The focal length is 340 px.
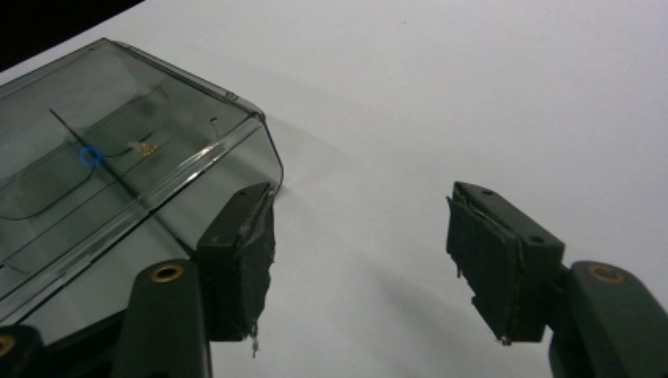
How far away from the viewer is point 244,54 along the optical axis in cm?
29.3

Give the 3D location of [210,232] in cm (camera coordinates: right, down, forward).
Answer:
(-2.6, 0.9, 7.2)

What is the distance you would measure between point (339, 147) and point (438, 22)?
152mm

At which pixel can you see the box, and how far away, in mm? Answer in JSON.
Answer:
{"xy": [118, 166], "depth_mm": 223}

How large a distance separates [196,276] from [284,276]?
95 millimetres

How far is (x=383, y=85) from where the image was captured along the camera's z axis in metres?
0.231

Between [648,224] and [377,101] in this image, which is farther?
[377,101]

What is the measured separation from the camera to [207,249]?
67mm

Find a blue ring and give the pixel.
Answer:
(92, 156)

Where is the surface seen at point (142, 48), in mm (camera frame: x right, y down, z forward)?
(-191, -141, 340)

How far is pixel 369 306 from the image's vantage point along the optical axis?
0.141 m

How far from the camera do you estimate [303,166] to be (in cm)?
19.6

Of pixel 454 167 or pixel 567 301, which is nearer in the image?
pixel 567 301

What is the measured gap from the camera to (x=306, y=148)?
205mm

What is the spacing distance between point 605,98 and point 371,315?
0.177m

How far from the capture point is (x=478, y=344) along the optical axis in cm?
12.5

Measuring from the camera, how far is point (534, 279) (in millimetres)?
68

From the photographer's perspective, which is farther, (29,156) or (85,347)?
(29,156)

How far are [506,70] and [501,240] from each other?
18.7cm
